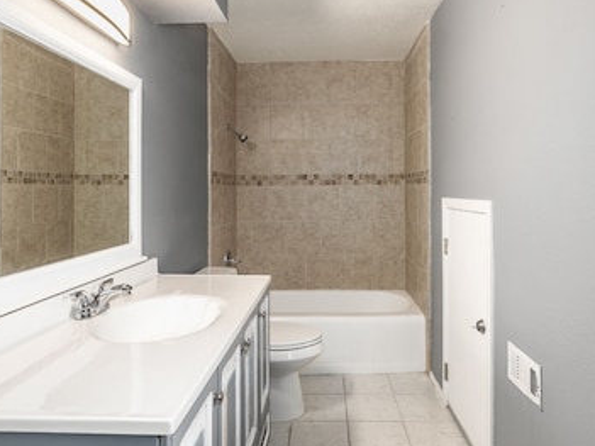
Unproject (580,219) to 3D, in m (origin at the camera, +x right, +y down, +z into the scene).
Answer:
(0.76, -0.01, 1.17)

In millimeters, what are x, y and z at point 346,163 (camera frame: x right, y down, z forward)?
(437, -526, 3841)

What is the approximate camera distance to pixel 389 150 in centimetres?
382

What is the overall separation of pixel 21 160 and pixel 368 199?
292 centimetres

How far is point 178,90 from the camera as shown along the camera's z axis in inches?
96.5

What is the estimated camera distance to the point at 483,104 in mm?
1857

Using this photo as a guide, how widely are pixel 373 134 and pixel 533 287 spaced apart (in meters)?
2.53

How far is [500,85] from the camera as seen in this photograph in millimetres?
1668

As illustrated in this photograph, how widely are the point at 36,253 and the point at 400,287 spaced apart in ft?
10.0

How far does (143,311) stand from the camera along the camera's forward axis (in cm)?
163

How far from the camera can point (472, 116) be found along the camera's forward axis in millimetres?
2021

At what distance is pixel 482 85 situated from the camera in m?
1.86

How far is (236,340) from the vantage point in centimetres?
139

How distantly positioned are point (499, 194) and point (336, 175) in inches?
85.9

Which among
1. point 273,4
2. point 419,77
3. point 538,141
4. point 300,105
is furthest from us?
point 300,105

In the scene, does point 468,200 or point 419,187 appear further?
point 419,187

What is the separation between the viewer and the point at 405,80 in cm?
369

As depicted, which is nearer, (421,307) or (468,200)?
(468,200)

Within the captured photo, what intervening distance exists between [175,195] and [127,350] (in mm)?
1375

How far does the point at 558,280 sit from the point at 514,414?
0.63 metres

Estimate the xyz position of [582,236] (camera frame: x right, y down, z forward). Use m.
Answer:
(0.76, 0.03, 1.17)

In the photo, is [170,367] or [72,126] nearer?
[170,367]

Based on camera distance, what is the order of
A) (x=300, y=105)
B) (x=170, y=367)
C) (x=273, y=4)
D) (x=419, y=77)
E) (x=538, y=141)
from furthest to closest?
1. (x=300, y=105)
2. (x=419, y=77)
3. (x=273, y=4)
4. (x=538, y=141)
5. (x=170, y=367)
